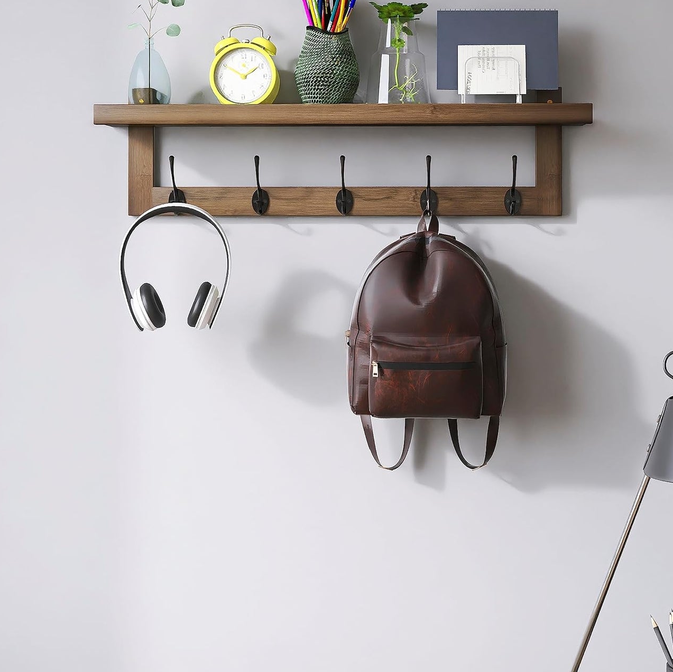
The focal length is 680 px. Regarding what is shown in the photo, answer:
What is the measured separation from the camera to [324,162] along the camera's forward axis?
1.26m

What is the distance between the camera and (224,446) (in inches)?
50.4

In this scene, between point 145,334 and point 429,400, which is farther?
point 145,334

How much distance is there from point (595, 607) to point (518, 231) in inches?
25.5

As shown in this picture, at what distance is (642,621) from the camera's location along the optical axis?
1.26 metres

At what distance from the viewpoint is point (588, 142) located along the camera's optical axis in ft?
4.08

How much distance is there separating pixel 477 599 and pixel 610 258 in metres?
0.68

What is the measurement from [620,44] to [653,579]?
99cm

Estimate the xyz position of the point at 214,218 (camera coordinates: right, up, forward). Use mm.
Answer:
(-215, 207, 1198)

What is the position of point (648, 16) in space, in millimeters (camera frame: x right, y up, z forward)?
(580, 593, 1233)

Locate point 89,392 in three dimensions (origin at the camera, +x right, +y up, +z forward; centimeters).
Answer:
(-46, -11, 129)

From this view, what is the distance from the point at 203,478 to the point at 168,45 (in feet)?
2.67

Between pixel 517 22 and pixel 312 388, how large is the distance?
744 millimetres

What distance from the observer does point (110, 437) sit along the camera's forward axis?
4.23 ft

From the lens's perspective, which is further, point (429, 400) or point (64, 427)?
point (64, 427)

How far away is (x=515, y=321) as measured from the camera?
1258 millimetres

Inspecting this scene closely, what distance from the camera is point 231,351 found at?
4.20 ft

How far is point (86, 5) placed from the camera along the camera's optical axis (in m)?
1.27

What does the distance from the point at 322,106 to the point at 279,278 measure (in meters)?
0.32

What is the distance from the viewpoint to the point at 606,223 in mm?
1247
